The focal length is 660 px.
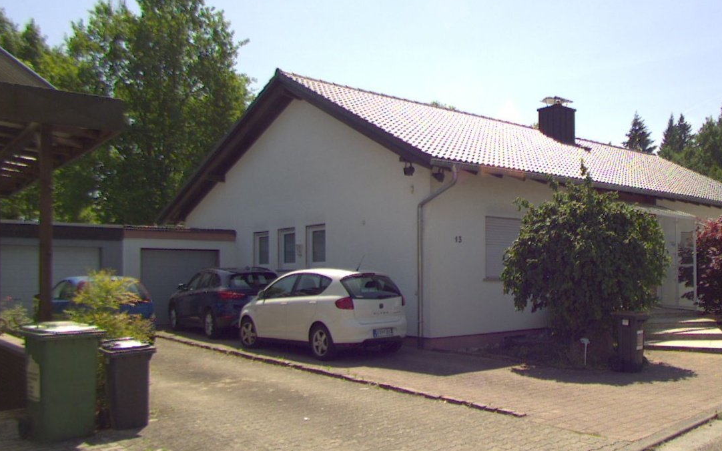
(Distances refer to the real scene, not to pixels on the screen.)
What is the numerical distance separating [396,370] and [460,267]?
3724mm

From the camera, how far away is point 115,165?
33788 mm

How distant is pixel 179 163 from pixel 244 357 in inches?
1014

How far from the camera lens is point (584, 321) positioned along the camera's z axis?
1088 centimetres

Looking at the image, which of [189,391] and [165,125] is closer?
[189,391]

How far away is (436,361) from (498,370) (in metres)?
1.30

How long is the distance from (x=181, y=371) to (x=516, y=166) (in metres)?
7.34

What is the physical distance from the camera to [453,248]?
13332 mm

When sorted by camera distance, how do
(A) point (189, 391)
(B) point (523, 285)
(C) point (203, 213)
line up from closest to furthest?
(A) point (189, 391) < (B) point (523, 285) < (C) point (203, 213)

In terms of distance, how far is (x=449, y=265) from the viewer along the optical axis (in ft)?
43.5

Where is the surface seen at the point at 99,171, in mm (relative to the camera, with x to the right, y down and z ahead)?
(-11775, -2335, 32830)

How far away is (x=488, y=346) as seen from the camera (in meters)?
12.8

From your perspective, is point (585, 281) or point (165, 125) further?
point (165, 125)

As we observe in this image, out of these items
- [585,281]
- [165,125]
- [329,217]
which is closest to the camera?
[585,281]

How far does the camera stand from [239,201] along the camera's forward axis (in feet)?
67.0

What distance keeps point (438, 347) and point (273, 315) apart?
3212 millimetres

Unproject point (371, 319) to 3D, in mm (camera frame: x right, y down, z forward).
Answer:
(196, 1594, 11684)

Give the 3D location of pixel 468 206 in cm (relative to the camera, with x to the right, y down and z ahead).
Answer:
(224, -39, 1366)

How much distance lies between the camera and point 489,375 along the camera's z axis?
31.8 ft

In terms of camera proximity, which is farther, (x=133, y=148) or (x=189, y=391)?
(x=133, y=148)

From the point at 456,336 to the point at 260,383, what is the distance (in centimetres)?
507

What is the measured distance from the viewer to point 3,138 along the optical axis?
397 inches

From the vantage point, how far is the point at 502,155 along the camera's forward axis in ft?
46.9
